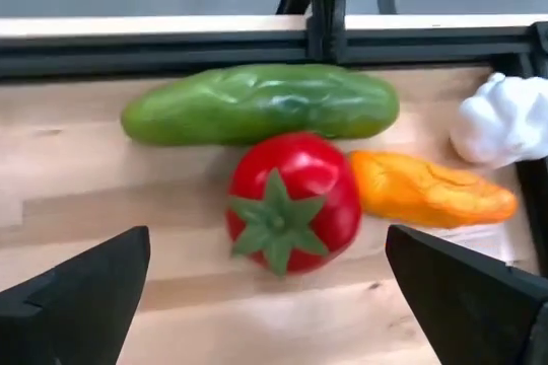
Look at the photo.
To approach the carrot from its side facing toward the gripper, should you come in from the right or left, in the camera's view?
[1] right [2] left
[2]
From which side of the photo should a sideways-moving cover start so that the carrot stays visible longer than the cucumber, left or right?
[1] left [2] right
[1]
